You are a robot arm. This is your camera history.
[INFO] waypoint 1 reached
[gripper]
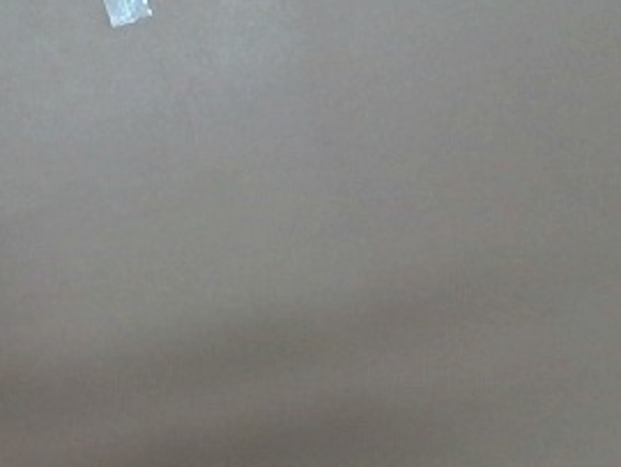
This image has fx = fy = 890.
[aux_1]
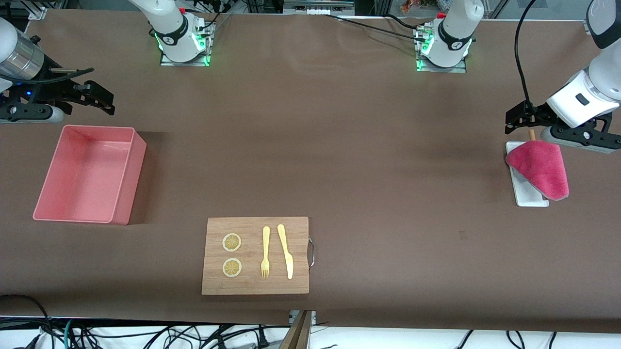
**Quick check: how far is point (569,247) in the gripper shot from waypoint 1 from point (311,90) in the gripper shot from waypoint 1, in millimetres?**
around 181 millimeters

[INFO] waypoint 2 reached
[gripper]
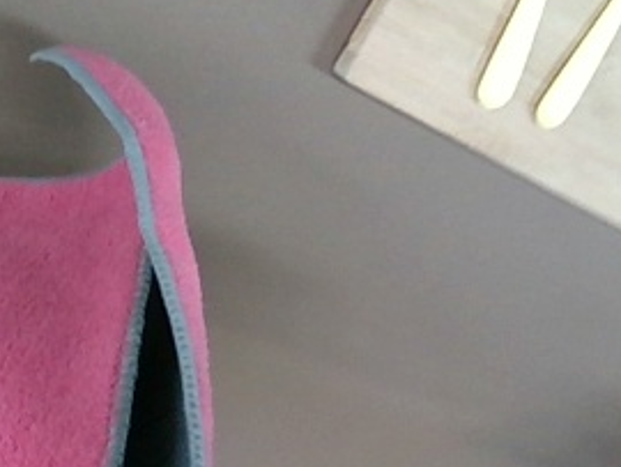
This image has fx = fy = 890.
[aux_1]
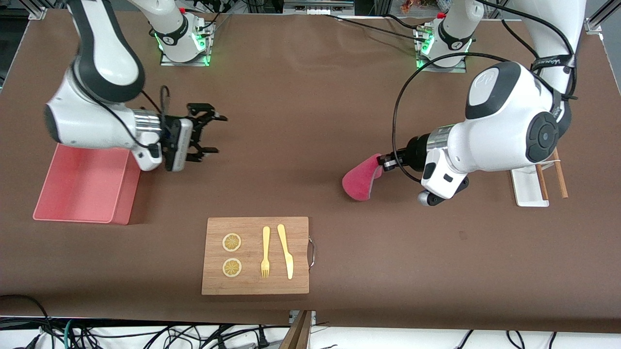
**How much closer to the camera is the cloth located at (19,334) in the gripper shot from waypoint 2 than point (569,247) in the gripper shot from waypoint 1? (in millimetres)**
349 millimeters

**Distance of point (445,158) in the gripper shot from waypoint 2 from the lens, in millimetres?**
around 570 millimeters

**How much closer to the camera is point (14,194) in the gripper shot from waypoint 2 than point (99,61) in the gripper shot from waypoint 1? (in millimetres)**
254 millimeters

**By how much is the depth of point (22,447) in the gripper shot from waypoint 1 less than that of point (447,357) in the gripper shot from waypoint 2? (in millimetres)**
129 millimeters

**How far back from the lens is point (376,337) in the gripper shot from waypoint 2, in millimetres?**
around 617 millimeters

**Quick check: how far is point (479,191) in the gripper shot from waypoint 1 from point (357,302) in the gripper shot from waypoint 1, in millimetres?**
around 97 millimeters

